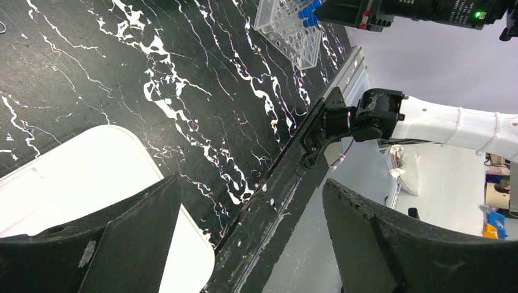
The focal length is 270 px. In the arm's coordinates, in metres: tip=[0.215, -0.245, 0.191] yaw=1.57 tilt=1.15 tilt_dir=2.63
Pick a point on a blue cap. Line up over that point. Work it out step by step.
Blue cap: pixel (310, 22)
Going straight down, the gripper lands at: (127, 172)
Gap right in the image ≈ 0.222 m
Gap up in the image ≈ 0.213 m
Image right, in the arm's axes = (cos(yaw), sin(yaw)) = (cos(1.57), sin(1.57)) = (0.001, 1.000)
Image up, in the arm's axes = (-sin(yaw), cos(yaw)) = (-1.000, 0.001)
Move = gap right * image right + gap up * image up = 0.222 * (0.001, 1.000) + 0.213 * (-1.000, 0.001) = (-0.213, 0.222) m
Goal = tip + move = (0.215, -0.245) + (-0.213, 0.222) = (0.002, -0.023) m
Length of the move = sqrt((-0.213)^2 + 0.222^2) = 0.308 m
Already lined up (within 0.02 m)? 0.308 >= 0.02, so no
